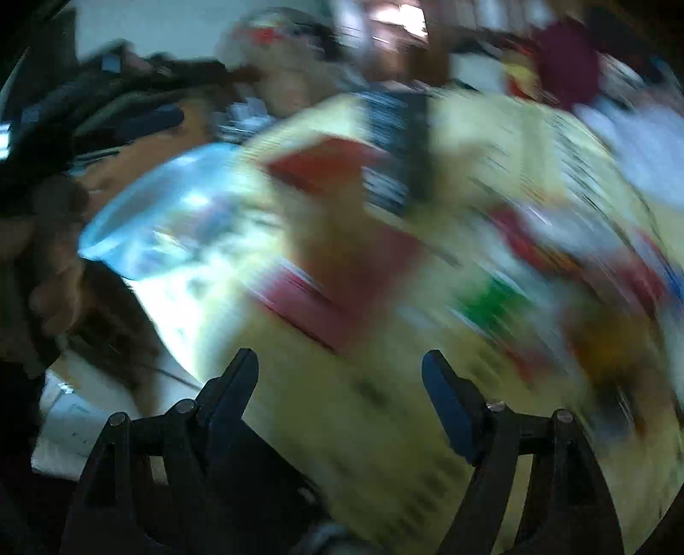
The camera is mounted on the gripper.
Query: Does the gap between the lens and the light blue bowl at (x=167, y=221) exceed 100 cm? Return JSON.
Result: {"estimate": false}
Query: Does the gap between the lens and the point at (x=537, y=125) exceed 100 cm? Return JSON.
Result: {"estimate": false}
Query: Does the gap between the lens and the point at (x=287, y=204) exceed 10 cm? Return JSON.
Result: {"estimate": true}
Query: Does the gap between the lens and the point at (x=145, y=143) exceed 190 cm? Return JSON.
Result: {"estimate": false}
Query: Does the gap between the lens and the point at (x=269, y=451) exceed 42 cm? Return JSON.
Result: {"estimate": false}
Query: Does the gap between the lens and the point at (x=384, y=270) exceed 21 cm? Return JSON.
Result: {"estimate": true}
